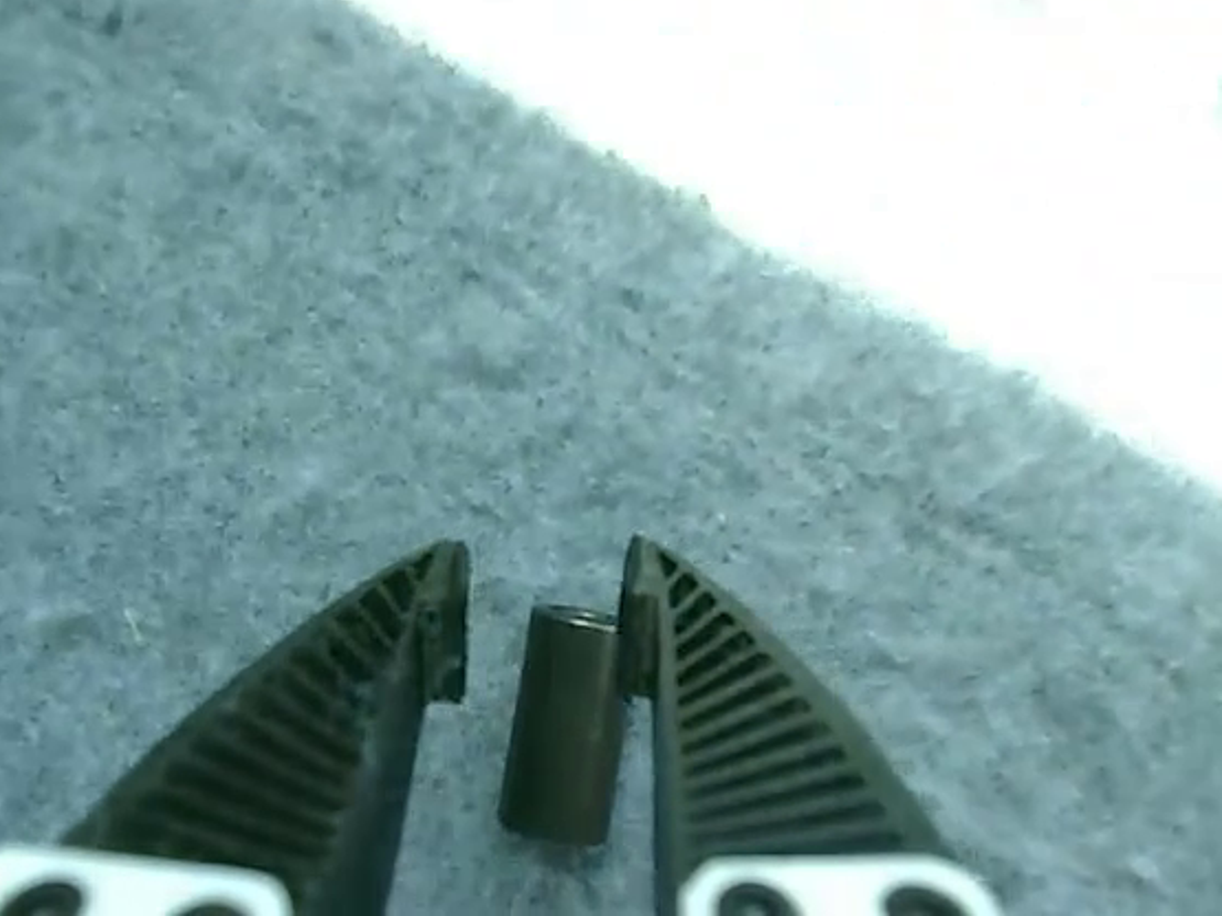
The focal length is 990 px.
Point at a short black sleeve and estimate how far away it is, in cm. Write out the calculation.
Location: (560, 716)
Opposite edges: (549, 842), (588, 610)
Span in the image = sqrt((588 - 549)**2 + (842 - 610)**2) = 235 px
Physical span ~ 3.5 cm
Depth = focal length * physical span / span in the image = 990 * 3.5 / 235 = 14.7 cm
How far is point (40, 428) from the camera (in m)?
0.192
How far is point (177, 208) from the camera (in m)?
0.192
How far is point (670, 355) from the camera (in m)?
0.169
